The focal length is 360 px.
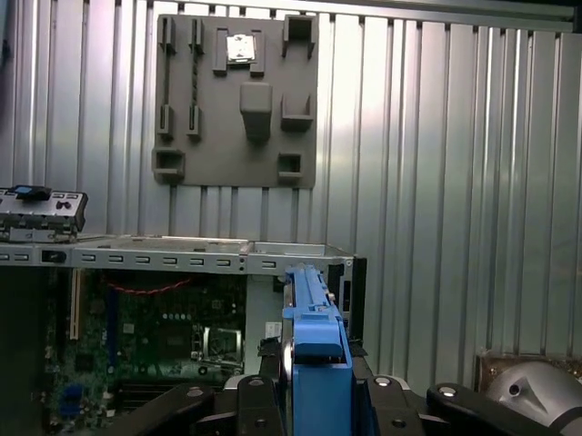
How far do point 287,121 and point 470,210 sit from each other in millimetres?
278

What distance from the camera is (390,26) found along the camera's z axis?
485mm

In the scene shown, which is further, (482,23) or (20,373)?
(482,23)

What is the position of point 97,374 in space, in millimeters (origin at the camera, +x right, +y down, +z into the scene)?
(-241, 190, 444)

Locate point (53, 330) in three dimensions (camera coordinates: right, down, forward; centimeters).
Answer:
(-29.4, 13.3, 43.9)

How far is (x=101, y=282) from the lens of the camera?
44.0cm

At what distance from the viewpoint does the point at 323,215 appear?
0.48 m

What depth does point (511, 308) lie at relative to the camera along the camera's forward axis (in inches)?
19.59

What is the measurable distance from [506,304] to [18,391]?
0.62 m

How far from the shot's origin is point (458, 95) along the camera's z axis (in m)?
0.49

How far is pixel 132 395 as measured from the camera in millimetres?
442

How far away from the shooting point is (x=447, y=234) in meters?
0.49

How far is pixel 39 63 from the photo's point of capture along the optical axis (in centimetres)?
45.2

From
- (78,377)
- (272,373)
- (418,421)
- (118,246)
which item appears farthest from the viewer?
(78,377)

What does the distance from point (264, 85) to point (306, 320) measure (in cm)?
24.7

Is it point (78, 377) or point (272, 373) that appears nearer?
point (272, 373)

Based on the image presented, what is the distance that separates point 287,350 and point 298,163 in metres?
0.32

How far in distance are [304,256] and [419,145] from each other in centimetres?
27.7

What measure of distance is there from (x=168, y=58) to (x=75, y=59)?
0.12 m

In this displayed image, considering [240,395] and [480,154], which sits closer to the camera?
[240,395]

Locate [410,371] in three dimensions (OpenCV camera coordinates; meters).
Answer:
(0.163, 0.203, 0.487)

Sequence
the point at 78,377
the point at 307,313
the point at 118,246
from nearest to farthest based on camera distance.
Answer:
the point at 307,313
the point at 118,246
the point at 78,377

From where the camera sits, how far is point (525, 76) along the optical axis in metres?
0.50
